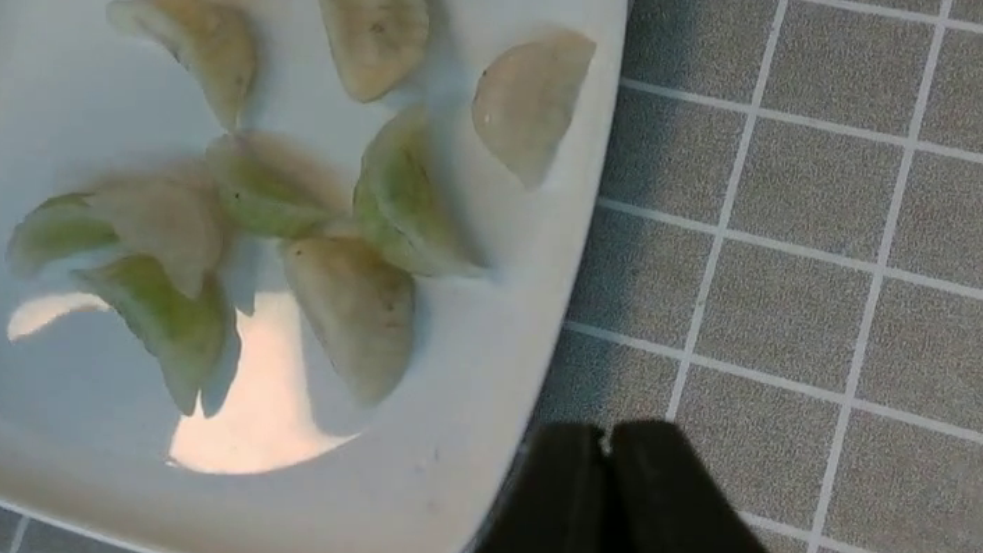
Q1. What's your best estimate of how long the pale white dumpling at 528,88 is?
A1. 1.7 in.

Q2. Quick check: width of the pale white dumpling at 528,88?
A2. 1.2 in.

